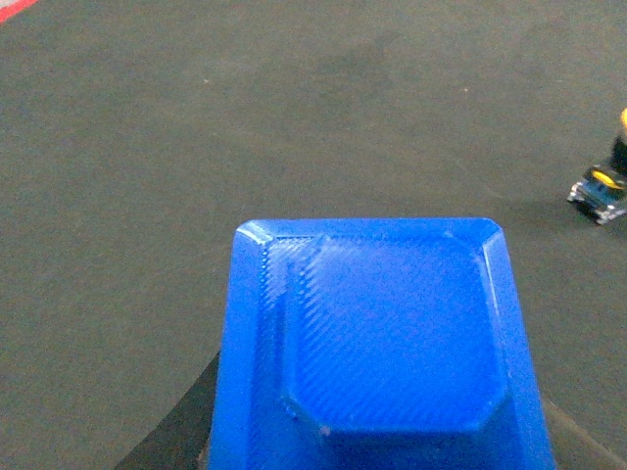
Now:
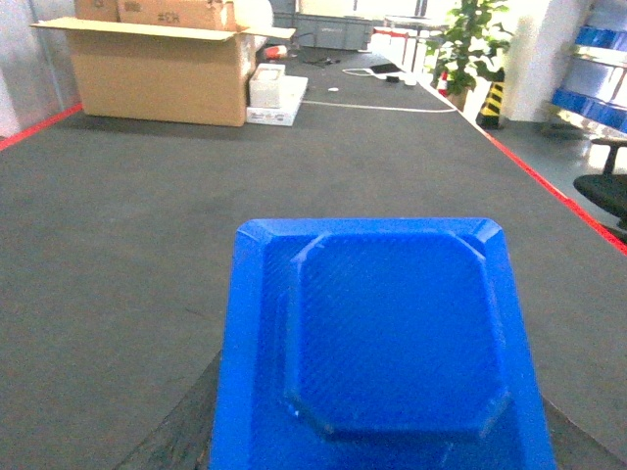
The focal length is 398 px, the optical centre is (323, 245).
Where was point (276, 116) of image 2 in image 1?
out of view
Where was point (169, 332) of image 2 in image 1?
hidden
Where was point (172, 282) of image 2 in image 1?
[311, 189]
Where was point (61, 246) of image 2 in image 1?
[139, 121]
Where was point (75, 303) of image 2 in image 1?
[162, 219]
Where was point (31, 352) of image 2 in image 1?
[100, 310]
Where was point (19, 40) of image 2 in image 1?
out of view
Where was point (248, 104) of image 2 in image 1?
out of view
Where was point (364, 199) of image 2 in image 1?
[603, 47]
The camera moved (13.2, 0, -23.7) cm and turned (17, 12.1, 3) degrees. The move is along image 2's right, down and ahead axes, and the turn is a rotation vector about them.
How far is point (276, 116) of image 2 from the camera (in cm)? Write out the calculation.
Same point in image 1: out of view, so can't triangulate
Depth by eye ≈ 118.8 cm
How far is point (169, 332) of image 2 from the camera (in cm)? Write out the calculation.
Same point in image 1: hidden, so can't triangulate
Depth by eye ≈ 47.0 cm
